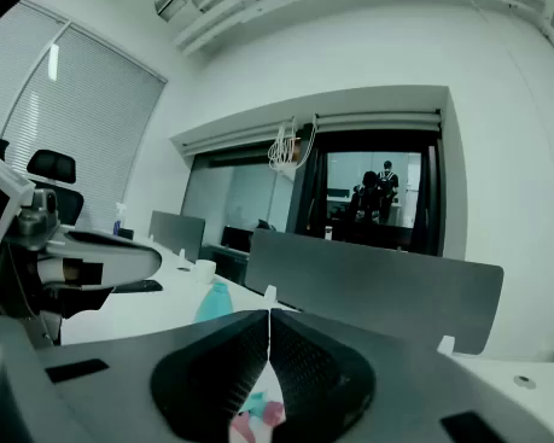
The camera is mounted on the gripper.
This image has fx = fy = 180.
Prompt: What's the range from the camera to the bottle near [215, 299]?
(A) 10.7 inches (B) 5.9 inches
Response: (A)

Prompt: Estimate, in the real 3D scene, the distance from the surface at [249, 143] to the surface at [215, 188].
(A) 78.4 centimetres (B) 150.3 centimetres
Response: (A)

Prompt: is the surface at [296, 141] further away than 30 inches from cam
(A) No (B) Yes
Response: (B)

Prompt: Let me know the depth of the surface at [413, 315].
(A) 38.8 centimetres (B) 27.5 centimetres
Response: (A)

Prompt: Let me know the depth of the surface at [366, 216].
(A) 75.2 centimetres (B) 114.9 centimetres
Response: (B)

